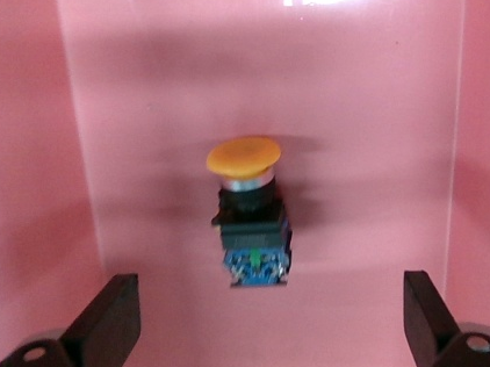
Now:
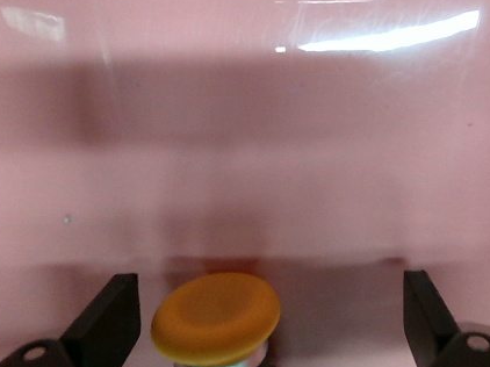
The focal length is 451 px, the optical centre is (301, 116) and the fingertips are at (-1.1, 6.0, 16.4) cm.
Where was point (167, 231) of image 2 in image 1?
[212, 117]
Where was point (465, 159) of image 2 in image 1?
[394, 65]
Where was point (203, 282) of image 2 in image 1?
[235, 145]
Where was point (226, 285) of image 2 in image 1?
[249, 141]
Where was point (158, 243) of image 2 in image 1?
[207, 125]
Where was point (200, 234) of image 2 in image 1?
[232, 118]
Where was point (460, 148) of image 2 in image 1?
[391, 58]
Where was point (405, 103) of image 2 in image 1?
[356, 31]
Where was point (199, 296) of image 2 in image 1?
[233, 146]
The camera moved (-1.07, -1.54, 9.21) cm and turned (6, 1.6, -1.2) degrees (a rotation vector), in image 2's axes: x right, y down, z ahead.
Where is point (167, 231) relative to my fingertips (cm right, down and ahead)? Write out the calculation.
In image 1: (212, 117)
Lens distortion: small
Corrected for the turn = (212, 117) rotated by (-6, -1.6, 1.2) degrees = (198, 163)
Disparity in y = 163 − 231 = -68 px
Pixels from centre = 163 − 116 = 47 px
Depth = (focal length × move down − pixels from centre × move ahead) ÷ disparity = (451 × (-1.54) − 47 × 9.21) ÷ (-68) = (-694.54 − 432.87) ÷ (-68) = -1127.41 ÷ (-68) = 16.6 cm
Right of the camera = (x − centre x) × depth ÷ focal length = (167 − 301) × 16.6 ÷ 451 = -4.9 cm
Down from the camera = (y − centre y) × depth ÷ focal length = (231 − 116) × 16.6 ÷ 451 = 4.2 cm
Offset = (right, down, depth) − fingertips = (-4.9, 4.2, 16.6) − (-1.1, 6.0, 16.4) = (-3.8, -1.8, 0.2) cm
If I closed now, would that point be between the fingertips? maybe
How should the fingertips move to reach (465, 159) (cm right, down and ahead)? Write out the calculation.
In image 1: (394, 65)
Lens distortion: small
Corrected for the turn = (394, 65) rotated by (-6, -1.6, 1.2) degrees = (381, 114)
Disparity in x = 381 − 465 = -84 px
Pixels from centre = 381 − 301 = 80 px
Depth = (focal length × move right − pixels from centre × move ahead) ÷ disparity = (451 × (-1.07) − 80 × 9.21) ÷ (-84) = (-482.57 − 736.8) ÷ (-84) = -1219.37 ÷ (-84) = 14.5 cm
Right of the camera = (x − centre x) × depth ÷ focal length = (465 − 301) × 14.5 ÷ 451 = 5.3 cm
Down from the camera = (y − centre y) × depth ÷ focal length = (159 − 116) × 14.5 ÷ 451 = 1.4 cm
Offset = (right, down, depth) − fingertips = (5.3, 1.4, 14.5) − (-1.1, 6.0, 16.4) = (6.4, -4.6, -1.9) cm
If I closed now, would that point be between the fingertips? no
